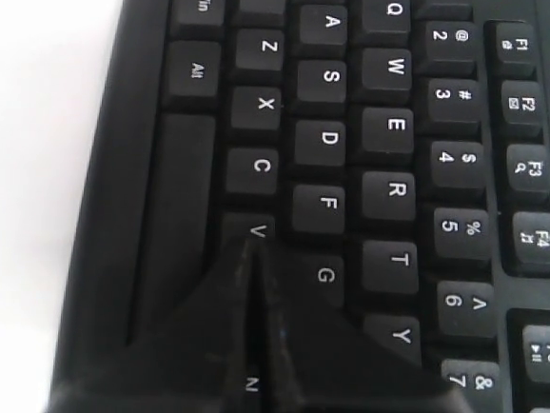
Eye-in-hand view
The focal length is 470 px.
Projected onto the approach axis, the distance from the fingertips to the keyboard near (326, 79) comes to 3.9 cm.
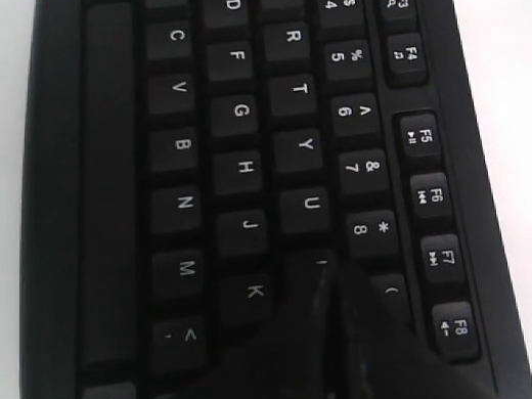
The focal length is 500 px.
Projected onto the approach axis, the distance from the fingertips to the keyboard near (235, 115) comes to 5.7 cm.
